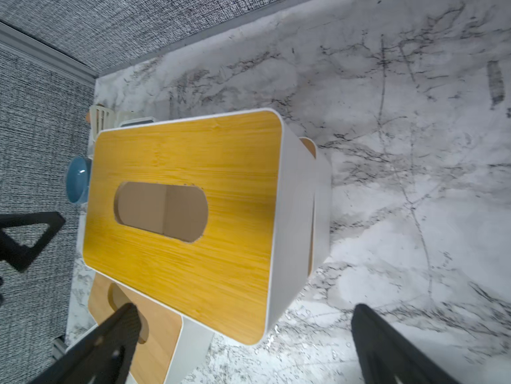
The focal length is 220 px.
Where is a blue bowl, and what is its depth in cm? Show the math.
Pixel: (79, 172)
Opposite edges: (75, 203), (80, 156)
Size in pixels = sqrt((80 - 75)**2 + (203 - 156)**2) = 47 px
Actual size ~ 11.5 cm
Distance = focal length * actual size / size in pixels = 220 * 11.5 / 47 = 53.8 cm
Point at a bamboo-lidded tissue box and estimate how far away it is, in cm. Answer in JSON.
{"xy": [207, 214], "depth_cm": 15.3}
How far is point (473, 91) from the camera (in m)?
0.226
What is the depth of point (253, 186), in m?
0.128
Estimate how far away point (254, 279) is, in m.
0.123
